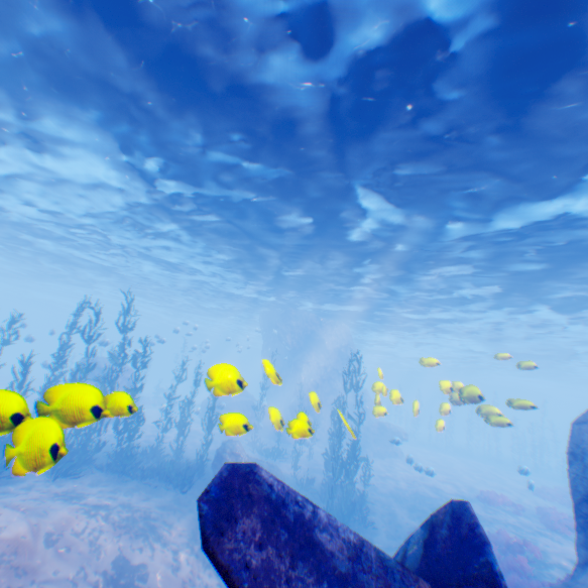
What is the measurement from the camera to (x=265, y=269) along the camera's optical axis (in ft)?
76.9

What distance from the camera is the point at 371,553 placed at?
306 cm

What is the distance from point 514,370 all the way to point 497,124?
53.8 meters

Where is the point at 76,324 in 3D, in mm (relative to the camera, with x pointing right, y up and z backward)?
(-10681, -1471, -15605)

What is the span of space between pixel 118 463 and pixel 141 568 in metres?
6.51

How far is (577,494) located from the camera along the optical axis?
28.9ft

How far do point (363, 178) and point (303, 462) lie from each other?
20.0 meters

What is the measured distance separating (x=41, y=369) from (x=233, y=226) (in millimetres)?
57228

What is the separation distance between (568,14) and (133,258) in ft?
89.6

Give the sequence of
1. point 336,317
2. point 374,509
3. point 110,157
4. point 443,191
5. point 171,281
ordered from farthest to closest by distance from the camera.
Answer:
point 336,317, point 171,281, point 374,509, point 110,157, point 443,191

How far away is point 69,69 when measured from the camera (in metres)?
9.01

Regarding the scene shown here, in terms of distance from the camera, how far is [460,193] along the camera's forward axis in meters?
11.6

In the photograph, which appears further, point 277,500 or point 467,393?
point 467,393

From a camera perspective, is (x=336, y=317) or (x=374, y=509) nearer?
(x=374, y=509)

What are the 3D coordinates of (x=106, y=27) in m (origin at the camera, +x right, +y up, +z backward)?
(-4.55, 6.46, -7.68)

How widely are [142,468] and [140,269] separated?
760 inches

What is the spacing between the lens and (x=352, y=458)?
17.0m

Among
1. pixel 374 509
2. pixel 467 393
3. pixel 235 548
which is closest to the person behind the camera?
pixel 235 548

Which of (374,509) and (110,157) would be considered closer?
(110,157)

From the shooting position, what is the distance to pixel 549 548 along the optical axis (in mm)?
15273

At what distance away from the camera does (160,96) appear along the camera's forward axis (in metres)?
9.46

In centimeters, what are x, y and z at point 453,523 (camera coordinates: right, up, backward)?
(189, -273, -390)

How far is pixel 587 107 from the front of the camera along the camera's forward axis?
7806 mm
